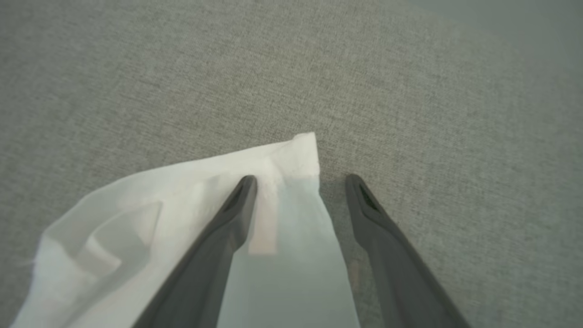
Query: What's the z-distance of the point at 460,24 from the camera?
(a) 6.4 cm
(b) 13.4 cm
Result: (b)
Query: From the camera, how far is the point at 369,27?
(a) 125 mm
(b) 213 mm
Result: (a)
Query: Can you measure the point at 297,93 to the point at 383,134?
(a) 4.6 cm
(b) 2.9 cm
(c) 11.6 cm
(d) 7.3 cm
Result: (a)
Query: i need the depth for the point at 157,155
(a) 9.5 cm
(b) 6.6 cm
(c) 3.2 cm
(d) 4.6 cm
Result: (a)
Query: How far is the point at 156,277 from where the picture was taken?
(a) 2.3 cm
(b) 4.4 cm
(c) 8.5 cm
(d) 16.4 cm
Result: (c)
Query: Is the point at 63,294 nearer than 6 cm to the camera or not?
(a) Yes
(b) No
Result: (b)
